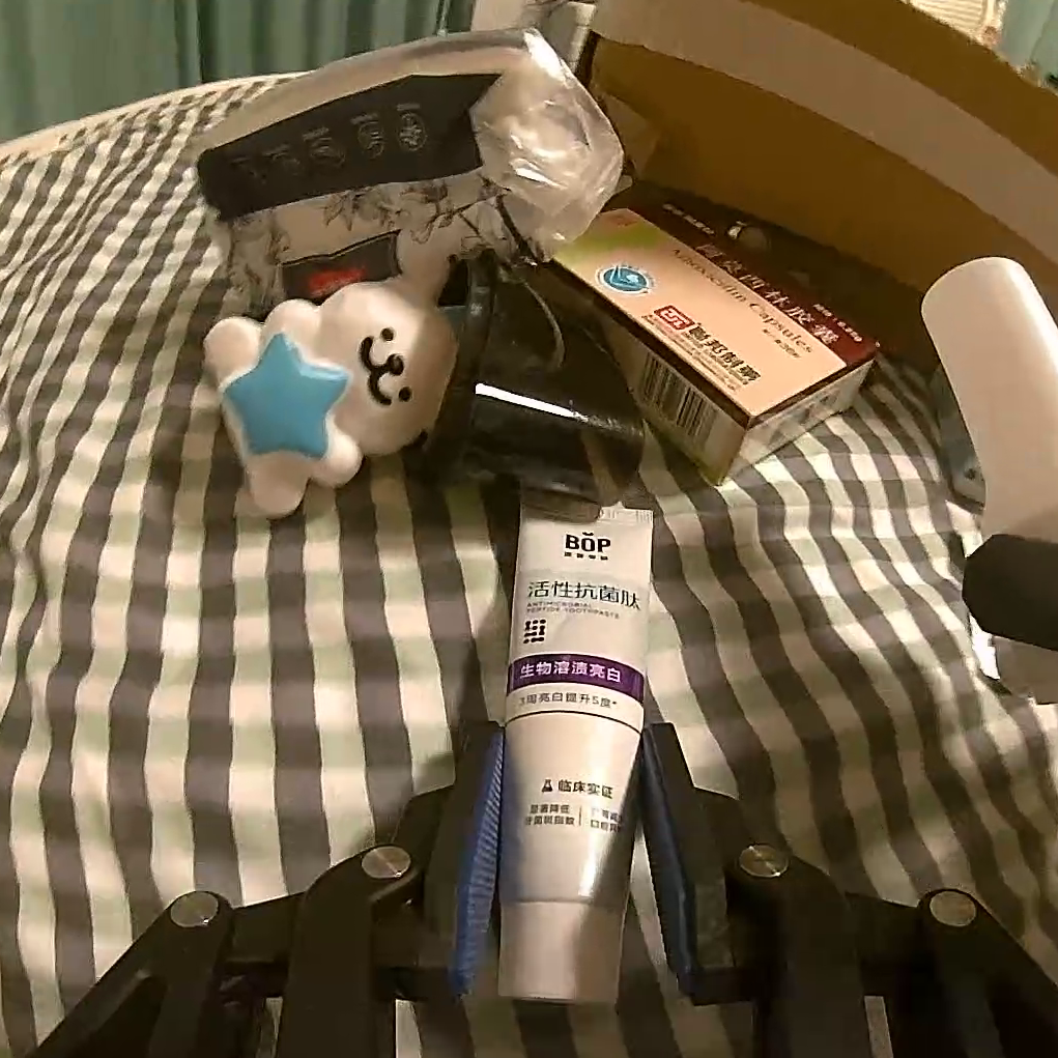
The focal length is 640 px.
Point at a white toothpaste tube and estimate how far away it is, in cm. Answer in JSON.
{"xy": [579, 579], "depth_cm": 12.6}
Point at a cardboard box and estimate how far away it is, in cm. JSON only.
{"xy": [758, 79], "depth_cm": 17.0}
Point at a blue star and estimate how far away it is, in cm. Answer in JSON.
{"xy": [285, 397], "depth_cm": 12.7}
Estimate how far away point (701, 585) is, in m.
0.154
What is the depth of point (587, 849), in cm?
9.7
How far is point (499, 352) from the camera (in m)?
0.134
